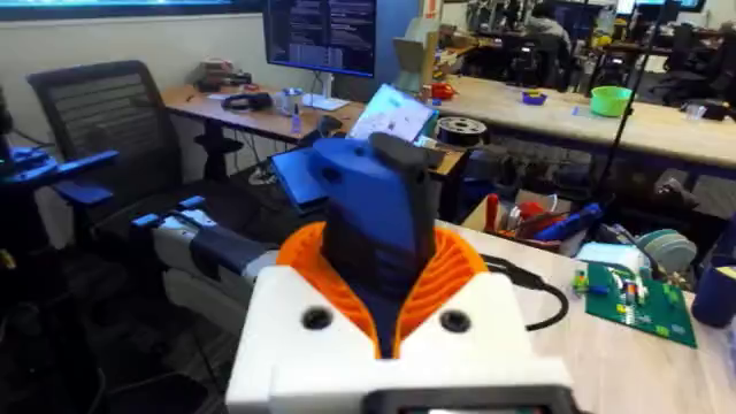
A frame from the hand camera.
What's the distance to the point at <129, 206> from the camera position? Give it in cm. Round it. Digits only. 181
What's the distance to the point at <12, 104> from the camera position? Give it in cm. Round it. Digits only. 176
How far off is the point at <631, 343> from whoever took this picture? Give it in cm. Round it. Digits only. 67
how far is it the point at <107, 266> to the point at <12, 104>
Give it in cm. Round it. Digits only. 87
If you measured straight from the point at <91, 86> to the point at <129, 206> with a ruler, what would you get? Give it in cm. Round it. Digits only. 50
